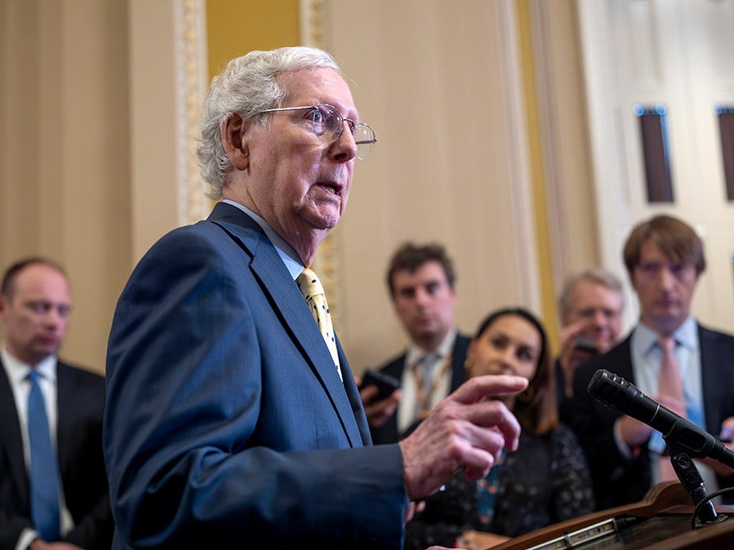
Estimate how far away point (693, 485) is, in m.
1.533
